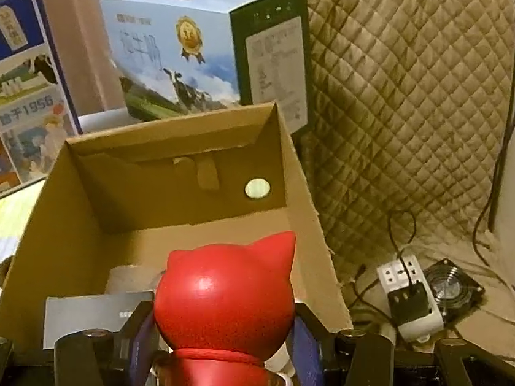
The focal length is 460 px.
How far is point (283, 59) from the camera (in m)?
0.507
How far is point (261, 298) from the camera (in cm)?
12.1
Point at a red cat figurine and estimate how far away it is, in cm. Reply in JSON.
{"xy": [224, 300], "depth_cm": 11.9}
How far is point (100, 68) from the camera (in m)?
1.509
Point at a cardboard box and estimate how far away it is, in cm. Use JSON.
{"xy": [194, 43], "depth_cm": 49.1}
